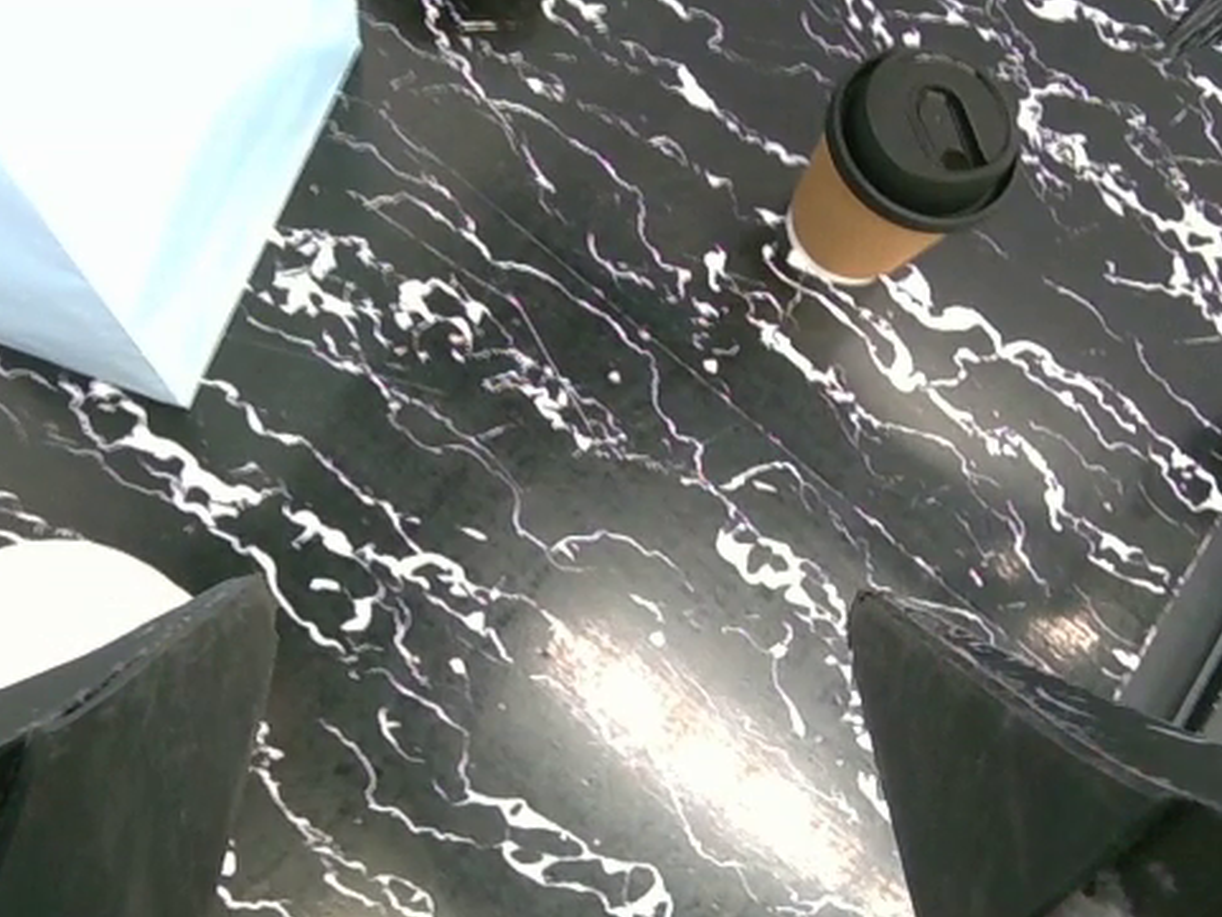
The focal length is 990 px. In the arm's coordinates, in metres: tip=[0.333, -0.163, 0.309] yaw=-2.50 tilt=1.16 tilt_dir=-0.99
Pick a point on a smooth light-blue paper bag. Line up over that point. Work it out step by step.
Smooth light-blue paper bag: pixel (54, 80)
Where the gripper would land: (472, 721)
Error right in the image: about -0.124 m
Error up in the image: about 0.146 m
Image right, in the arm's axes = (cos(yaw), sin(yaw)) = (cos(-2.50), sin(-2.50)) = (-0.801, -0.598)
Image up, in the arm's axes = (-sin(yaw), cos(yaw)) = (0.598, -0.801)
Move = error right * image right + error up * image up = -0.124 * (-0.801, -0.598) + 0.146 * (0.598, -0.801) = (0.187, -0.043) m
Goal = tip + move = (0.333, -0.163) + (0.187, -0.043) = (0.520, -0.206) m
Length of the move = sqrt(0.187^2 + (-0.043)^2) = 0.192 m
Lined up before moving (within 0.02 m)? 0.192 >= 0.02, so no
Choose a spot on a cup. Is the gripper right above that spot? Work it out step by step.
Cup: pixel (913, 163)
Where the gripper would land: (472, 721)
Error right in the image: about 0.168 m
Error up in the image: about 0.223 m
Image right, in the arm's axes = (cos(yaw), sin(yaw)) = (cos(-2.50), sin(-2.50)) = (-0.801, -0.598)
Image up, in the arm's axes = (-sin(yaw), cos(yaw)) = (0.598, -0.801)
Move = error right * image right + error up * image up = 0.168 * (-0.801, -0.598) + 0.223 * (0.598, -0.801) = (-0.001, -0.279) m
Goal = tip + move = (0.333, -0.163) + (-0.001, -0.279) = (0.332, -0.442) m
Length of the move = sqrt((-0.001)^2 + (-0.279)^2) = 0.279 m
Lined up (within 0.02 m)? 0.279 >= 0.02, so no
